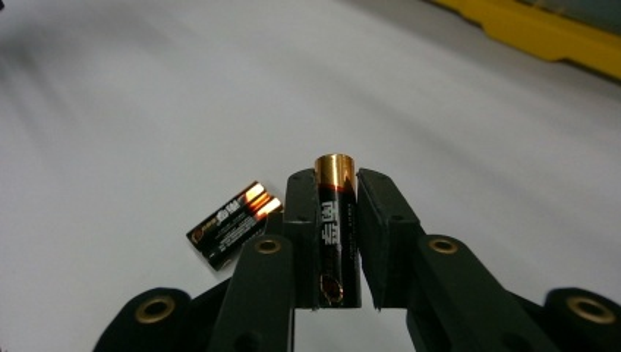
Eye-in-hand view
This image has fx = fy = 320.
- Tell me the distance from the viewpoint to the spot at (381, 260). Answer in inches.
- Maybe 3.0 in.
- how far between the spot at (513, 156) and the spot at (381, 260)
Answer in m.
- About 0.158 m apart.
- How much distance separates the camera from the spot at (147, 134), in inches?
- 9.0 in, roughly.
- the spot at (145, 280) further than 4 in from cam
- yes
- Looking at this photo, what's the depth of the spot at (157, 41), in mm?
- It's about 290 mm away.
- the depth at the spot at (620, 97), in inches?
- Estimated at 8.2 in.
